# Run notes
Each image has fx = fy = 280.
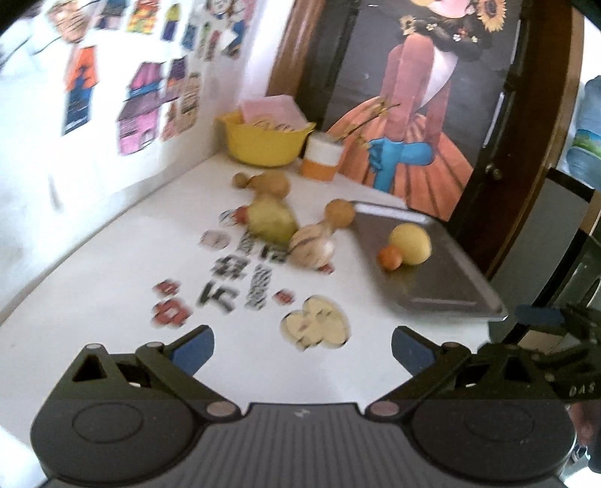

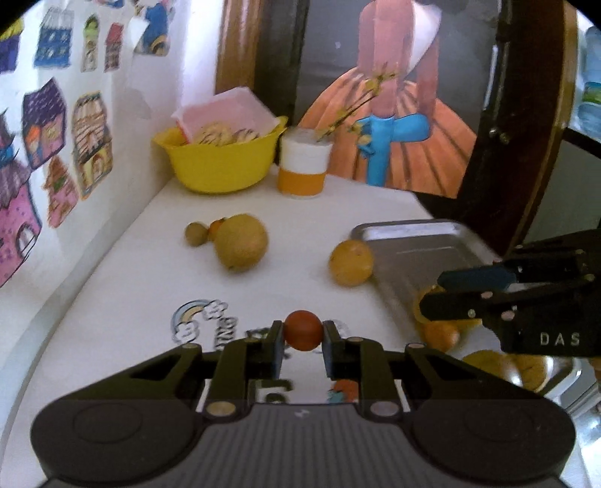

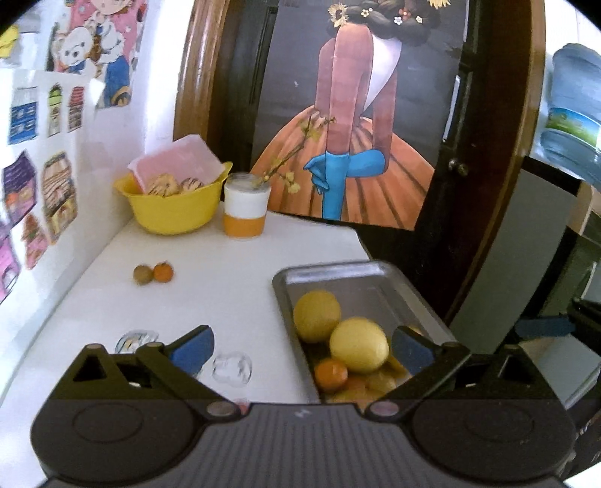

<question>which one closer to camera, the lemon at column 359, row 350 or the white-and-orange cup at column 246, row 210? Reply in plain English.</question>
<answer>Measured from the camera, the closer of the lemon at column 359, row 350 and the white-and-orange cup at column 246, row 210 is the lemon.</answer>
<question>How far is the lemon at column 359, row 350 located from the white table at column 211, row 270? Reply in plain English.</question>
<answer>The vector from the lemon at column 359, row 350 to the white table at column 211, row 270 has a length of 25.0 cm.</answer>
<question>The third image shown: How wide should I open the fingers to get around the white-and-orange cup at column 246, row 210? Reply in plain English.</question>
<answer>The true width of the white-and-orange cup at column 246, row 210 is 7.7 cm.</answer>
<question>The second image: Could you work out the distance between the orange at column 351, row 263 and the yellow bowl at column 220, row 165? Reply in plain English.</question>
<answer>The distance of the orange at column 351, row 263 from the yellow bowl at column 220, row 165 is about 23.3 cm.</answer>
